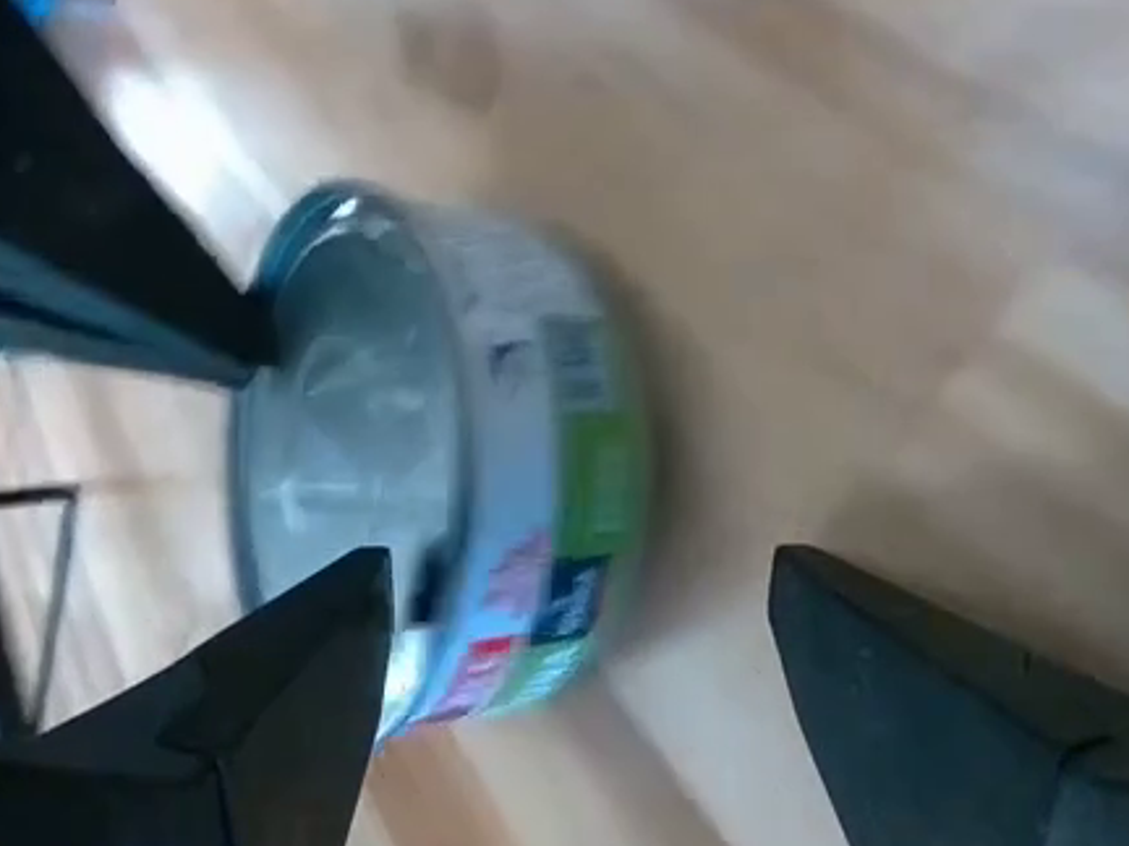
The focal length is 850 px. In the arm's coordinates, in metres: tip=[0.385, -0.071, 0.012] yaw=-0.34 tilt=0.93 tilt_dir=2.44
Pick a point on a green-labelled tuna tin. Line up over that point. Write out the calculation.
Green-labelled tuna tin: at (437, 442)
Going straight down, the gripper lands at: (700, 567)
Offset right in the picture ≈ -0.016 m
Offset up in the picture ≈ 0.019 m
Picture right, in the arm's axes = (cos(yaw), sin(yaw)) = (cos(-0.34), sin(-0.34)) = (0.943, -0.333)
Picture up, in the arm's axes = (-sin(yaw), cos(yaw)) = (0.333, 0.943)
Move = offset right * picture right + offset up * picture up = -0.016 * (0.943, -0.333) + 0.019 * (0.333, 0.943) = (-0.009, 0.023) m
New position = tip + move = (0.385, -0.071) + (-0.009, 0.023) = (0.376, -0.048) m
Length of the move = sqrt((-0.009)^2 + 0.023^2) = 0.025 m
Lined up to begin with (within 0.02 m)? 0.025 >= 0.02, so no
